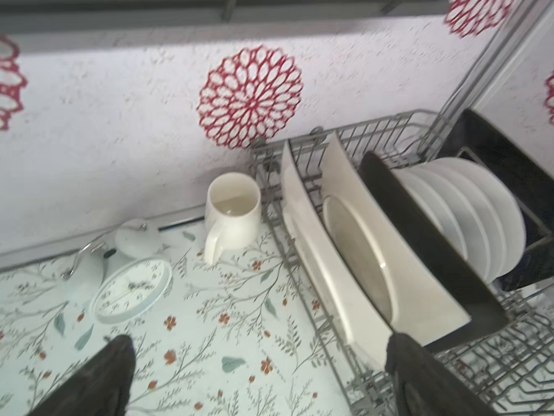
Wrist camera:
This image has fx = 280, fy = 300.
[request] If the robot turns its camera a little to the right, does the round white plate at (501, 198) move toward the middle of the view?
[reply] yes
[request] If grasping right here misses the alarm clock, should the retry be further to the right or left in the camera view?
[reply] left
